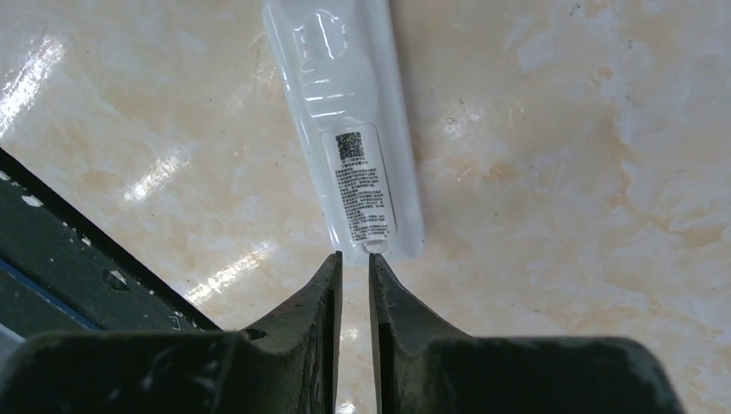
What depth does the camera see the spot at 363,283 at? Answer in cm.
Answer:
22.5 cm
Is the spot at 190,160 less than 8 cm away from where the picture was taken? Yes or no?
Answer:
no
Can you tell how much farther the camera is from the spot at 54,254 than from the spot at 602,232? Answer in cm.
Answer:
3.6 cm
